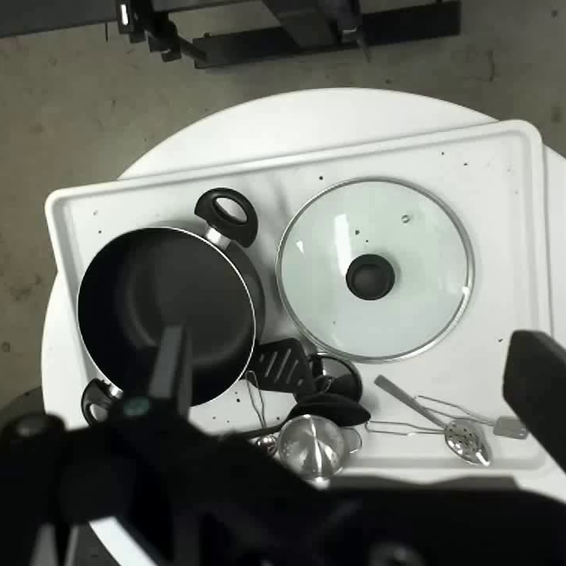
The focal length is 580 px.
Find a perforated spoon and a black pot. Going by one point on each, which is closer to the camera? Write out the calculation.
Perforated spoon: pixel (466, 442), depth ≈ 76.6 cm
Black pot: pixel (174, 291), depth ≈ 84.7 cm
Depths: 76.6 < 84.7
Closer to the camera: perforated spoon
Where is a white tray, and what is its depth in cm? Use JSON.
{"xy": [512, 236], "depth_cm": 69.4}
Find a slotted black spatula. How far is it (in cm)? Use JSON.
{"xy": [284, 366], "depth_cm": 80.6}
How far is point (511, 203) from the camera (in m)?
0.683
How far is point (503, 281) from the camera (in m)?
0.711
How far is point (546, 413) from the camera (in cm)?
14.0
